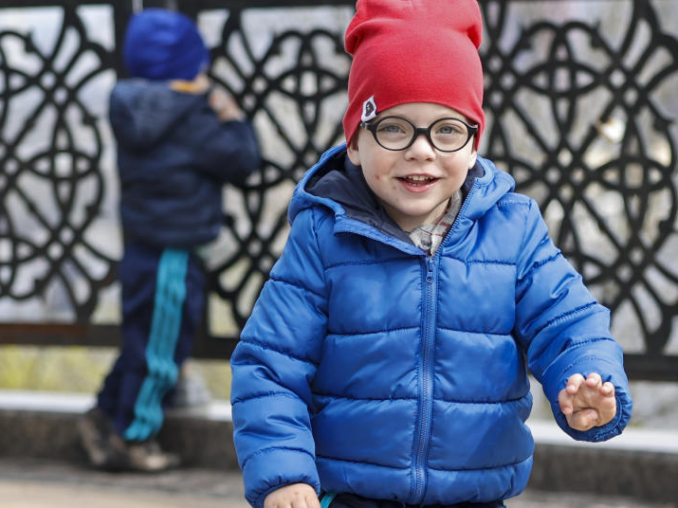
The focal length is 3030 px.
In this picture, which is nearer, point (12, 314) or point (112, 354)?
point (12, 314)

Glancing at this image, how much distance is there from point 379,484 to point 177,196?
563 centimetres

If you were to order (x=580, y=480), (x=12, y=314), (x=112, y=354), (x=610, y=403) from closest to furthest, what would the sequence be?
1. (x=610, y=403)
2. (x=580, y=480)
3. (x=12, y=314)
4. (x=112, y=354)

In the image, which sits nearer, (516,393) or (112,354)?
(516,393)

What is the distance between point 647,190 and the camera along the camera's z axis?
9.93 m

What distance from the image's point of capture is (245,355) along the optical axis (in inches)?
202

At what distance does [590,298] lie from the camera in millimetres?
5174

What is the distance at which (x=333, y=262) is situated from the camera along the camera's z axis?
5215 mm

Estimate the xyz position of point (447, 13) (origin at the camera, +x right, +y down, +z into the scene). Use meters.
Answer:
(0.19, -0.42, 5.27)

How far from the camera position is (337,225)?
5172mm

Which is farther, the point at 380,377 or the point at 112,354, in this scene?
the point at 112,354

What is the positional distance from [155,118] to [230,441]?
3.87ft

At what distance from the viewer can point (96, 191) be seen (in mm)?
11552

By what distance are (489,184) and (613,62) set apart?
4.61 meters

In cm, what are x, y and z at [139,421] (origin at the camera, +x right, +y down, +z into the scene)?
(-71, 59, 1073)

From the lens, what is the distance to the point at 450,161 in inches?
203

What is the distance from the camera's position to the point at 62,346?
1172 centimetres

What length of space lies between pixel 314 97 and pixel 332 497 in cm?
566

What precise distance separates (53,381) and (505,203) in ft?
87.7

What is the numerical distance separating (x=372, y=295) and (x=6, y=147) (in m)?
6.87

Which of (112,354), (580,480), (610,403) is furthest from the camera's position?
(112,354)

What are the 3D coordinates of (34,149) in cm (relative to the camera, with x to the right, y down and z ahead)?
(-121, -42, 1205)

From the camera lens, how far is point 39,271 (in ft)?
40.0
